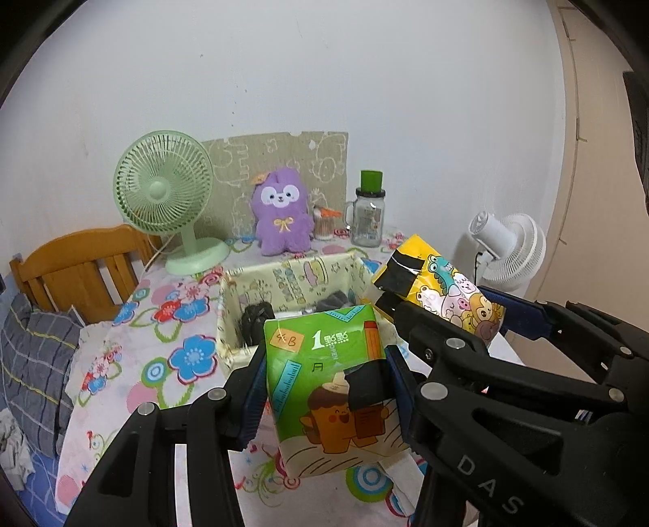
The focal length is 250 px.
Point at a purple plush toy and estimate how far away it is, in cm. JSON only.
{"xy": [284, 226], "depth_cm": 55.3}
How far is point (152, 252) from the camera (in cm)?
59.4
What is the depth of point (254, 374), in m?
0.086
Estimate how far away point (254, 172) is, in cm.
59.5
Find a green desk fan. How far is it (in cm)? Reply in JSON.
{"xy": [163, 182], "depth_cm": 35.2}
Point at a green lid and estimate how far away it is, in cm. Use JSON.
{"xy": [370, 178], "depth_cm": 53.0}
